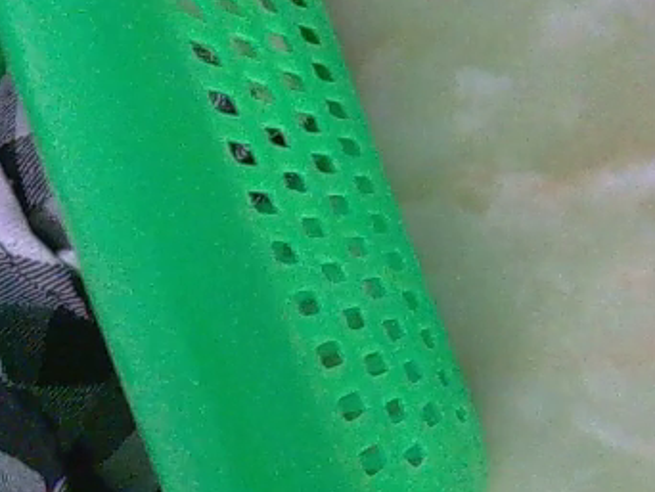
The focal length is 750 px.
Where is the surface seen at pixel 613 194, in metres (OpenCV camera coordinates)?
(0.050, -0.009, 0.129)

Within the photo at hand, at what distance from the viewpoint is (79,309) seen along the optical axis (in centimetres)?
15.3

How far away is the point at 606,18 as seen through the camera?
0.13m

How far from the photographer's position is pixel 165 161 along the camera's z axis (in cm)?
6.2

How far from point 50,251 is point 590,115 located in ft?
0.34

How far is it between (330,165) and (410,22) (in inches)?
1.55

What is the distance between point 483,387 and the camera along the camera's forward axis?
0.15 meters

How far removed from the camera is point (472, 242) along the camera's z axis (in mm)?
145

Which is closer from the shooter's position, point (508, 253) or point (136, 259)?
point (136, 259)

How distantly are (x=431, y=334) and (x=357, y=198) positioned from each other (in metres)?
0.03

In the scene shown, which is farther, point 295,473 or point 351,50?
point 351,50

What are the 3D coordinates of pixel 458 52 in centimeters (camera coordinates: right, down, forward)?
(2.5, -3.7, 14.4)

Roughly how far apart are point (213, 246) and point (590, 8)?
0.10 m

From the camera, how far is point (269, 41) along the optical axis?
0.12m

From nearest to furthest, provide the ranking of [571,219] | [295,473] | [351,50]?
1. [295,473]
2. [571,219]
3. [351,50]

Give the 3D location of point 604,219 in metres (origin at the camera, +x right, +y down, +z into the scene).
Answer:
(0.048, -0.005, 0.130)

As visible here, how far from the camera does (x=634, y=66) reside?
0.411 feet

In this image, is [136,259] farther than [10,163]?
No

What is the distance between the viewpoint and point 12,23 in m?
0.07

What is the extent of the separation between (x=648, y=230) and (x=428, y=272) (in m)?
0.04

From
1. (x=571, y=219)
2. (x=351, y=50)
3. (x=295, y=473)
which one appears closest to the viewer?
(x=295, y=473)

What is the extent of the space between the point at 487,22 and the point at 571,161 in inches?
1.21

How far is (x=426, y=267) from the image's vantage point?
152mm
